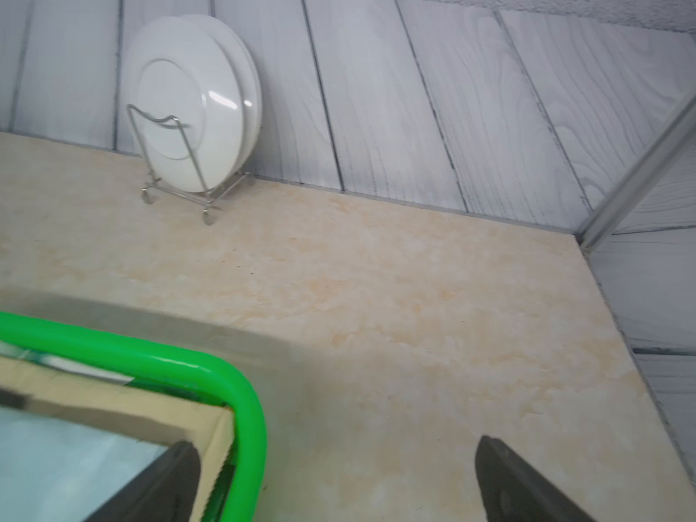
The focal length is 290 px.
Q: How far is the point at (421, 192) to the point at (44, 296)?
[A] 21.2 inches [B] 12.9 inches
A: A
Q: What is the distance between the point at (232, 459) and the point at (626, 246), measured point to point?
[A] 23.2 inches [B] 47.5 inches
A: A
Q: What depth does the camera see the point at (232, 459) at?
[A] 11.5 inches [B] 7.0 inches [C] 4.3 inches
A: B
